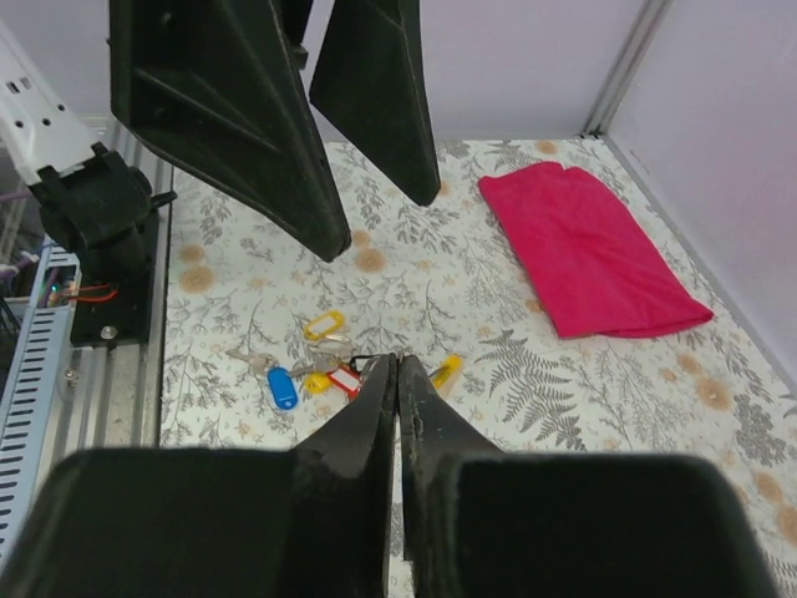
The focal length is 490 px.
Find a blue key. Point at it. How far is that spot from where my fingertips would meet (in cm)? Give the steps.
Where the fingertips would meet: at (400, 365), depth ≈ 14.9 cm
Blue key: at (283, 391), depth ≈ 48.0 cm
Ahead = object depth − fingertip depth = 48.0 − 14.9 = 33.1 cm
Right of the fingertips ≈ -11.7 cm
Down from the fingertips ≈ 6.7 cm
Total distance = √(ahead² + right² + down²) = √(33.1² + (-11.7)² + 6.7²) = 35.7 cm
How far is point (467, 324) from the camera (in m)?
0.569
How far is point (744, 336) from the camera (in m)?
0.625
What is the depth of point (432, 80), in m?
0.773
